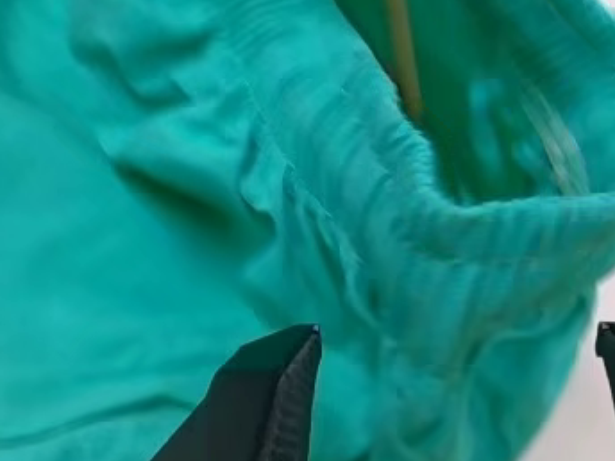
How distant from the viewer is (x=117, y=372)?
13.9cm

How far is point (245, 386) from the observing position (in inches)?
3.08

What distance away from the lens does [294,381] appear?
8.5cm

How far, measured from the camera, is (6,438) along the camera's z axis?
0.439 ft

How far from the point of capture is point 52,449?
13.3 cm
